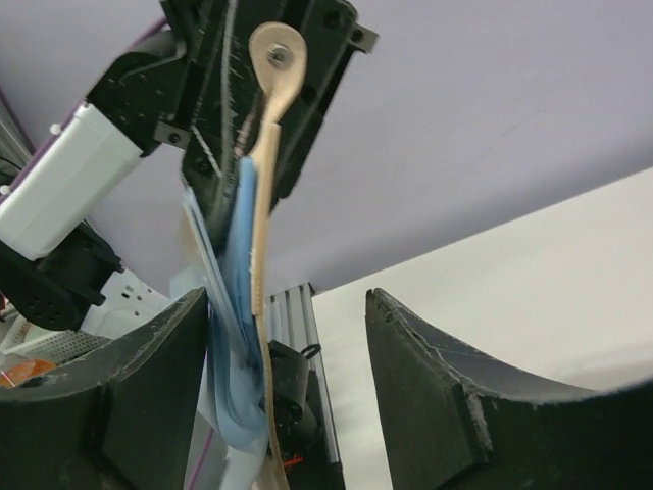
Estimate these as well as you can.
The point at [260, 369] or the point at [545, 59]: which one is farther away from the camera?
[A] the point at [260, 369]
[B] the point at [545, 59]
[B]
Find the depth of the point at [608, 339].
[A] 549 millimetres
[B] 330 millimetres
[A]
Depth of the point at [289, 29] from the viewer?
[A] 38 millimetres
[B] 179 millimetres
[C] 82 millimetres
[B]
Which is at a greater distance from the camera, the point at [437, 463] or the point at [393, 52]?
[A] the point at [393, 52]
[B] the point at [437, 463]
[A]
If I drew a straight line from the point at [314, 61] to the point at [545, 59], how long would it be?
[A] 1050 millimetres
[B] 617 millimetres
[B]
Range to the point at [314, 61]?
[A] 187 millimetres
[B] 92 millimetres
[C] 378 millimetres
[A]
